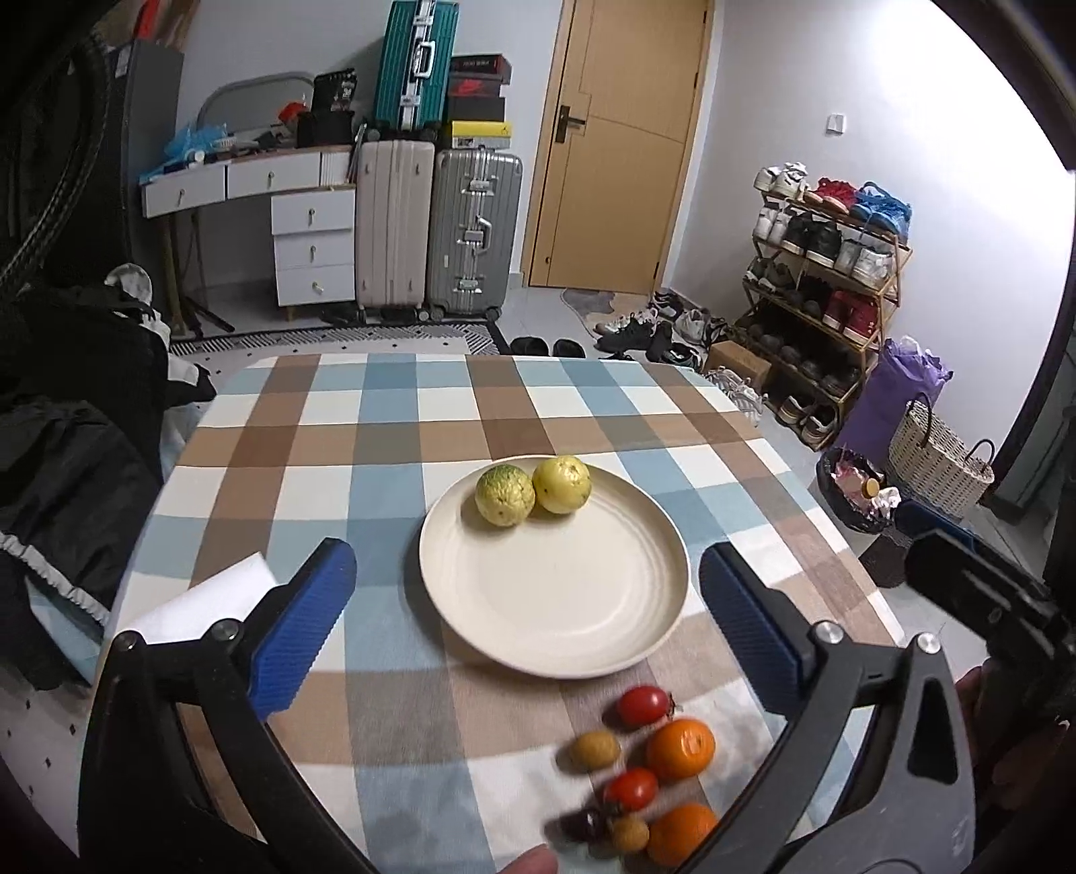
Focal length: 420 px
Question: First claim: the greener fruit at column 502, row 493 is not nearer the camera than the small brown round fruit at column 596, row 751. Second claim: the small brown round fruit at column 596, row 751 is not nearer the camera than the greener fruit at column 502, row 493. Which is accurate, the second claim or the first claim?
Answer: the first claim

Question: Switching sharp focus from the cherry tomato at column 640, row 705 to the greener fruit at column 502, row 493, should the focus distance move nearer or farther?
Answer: farther

